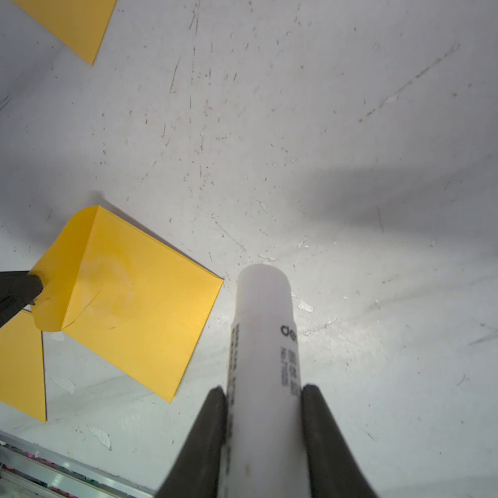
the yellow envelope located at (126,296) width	13.0 centimetres
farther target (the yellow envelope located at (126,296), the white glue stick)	the yellow envelope
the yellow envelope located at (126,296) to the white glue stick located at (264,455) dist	19.2 centimetres
